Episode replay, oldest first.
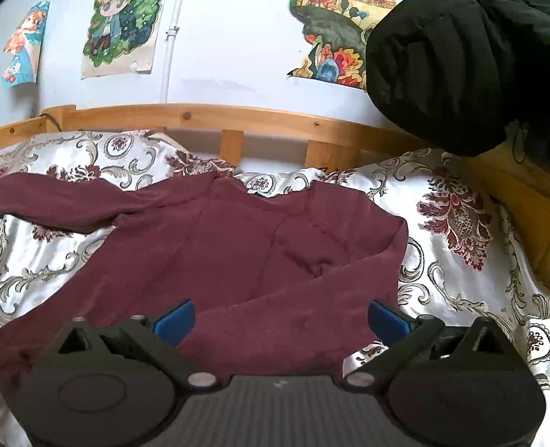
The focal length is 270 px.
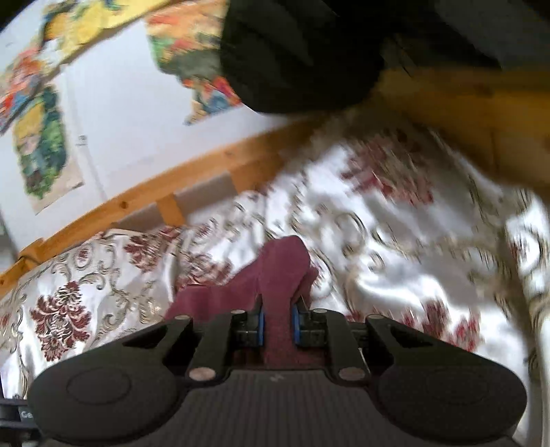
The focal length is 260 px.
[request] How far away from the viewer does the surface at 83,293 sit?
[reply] 42.6 cm.
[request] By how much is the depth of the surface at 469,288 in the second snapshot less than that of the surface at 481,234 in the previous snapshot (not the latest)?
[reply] 17.0 cm.
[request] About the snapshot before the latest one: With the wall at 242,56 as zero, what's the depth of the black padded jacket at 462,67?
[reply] -30.9 cm.
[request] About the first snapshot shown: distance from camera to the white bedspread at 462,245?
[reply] 33.1 cm.
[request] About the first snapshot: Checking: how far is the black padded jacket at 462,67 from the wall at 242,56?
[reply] 47.7 cm.
